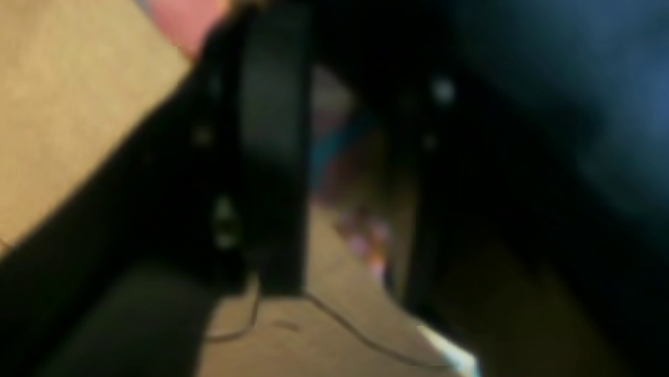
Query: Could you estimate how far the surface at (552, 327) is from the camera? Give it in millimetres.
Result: 69 millimeters
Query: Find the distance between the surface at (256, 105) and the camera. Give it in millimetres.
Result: 91 millimeters
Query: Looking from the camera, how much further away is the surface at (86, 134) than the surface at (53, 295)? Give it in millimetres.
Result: 875 millimeters
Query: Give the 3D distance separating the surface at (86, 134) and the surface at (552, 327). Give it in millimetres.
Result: 946 millimeters
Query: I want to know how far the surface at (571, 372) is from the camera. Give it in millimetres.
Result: 67 millimeters
